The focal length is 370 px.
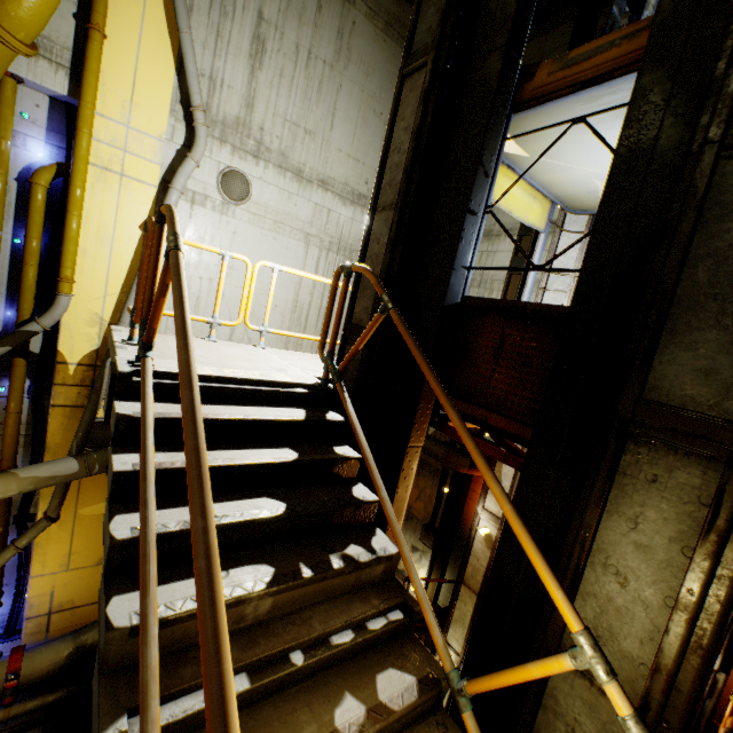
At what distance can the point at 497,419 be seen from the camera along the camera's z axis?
363 cm

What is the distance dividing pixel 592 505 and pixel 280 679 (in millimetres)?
2087

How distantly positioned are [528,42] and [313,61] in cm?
641

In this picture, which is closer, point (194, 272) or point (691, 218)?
point (691, 218)

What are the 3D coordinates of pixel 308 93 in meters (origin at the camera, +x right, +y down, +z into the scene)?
(-1.46, -6.89, 9.25)

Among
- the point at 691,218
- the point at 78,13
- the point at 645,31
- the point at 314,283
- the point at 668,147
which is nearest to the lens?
the point at 691,218

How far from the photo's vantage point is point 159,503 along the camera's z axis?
8.26ft

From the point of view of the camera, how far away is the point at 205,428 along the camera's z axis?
3.00 m

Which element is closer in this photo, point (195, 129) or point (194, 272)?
point (195, 129)

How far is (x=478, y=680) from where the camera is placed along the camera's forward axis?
87.1 inches

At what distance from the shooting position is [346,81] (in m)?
9.73

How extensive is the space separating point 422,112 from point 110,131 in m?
6.95

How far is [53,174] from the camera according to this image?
6.98 m

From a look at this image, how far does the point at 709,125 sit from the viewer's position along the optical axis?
193 centimetres

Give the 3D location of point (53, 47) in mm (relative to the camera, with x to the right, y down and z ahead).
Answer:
(-5606, -5708, 6559)

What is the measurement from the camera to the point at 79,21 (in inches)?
263

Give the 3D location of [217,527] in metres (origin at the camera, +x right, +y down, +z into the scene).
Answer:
(-1.00, 1.07, 2.44)

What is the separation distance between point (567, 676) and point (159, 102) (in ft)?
34.9

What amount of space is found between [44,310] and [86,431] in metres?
2.65

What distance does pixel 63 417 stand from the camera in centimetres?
789

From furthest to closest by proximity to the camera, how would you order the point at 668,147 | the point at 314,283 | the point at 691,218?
the point at 314,283 > the point at 668,147 > the point at 691,218

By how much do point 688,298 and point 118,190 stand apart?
9401mm

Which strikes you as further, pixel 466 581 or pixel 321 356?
pixel 466 581
